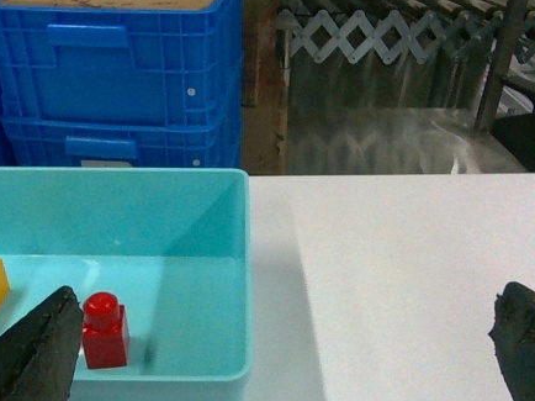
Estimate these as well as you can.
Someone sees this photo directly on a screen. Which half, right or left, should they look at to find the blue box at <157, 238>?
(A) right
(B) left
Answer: B
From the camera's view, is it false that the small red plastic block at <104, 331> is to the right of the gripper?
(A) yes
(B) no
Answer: A
